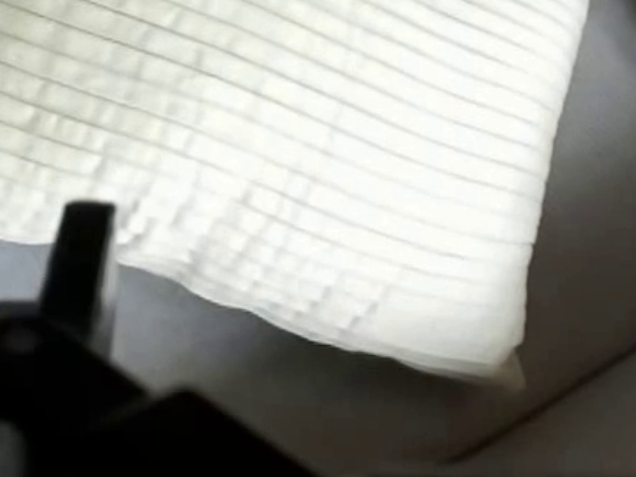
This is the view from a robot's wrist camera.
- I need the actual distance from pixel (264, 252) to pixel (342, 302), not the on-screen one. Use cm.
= 6.0
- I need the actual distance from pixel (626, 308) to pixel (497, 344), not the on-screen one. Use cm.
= 14.5
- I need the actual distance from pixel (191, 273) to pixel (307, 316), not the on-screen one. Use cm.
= 7.3
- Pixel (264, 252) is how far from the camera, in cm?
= 55.2
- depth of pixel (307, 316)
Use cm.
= 59.2
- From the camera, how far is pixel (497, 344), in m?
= 0.649
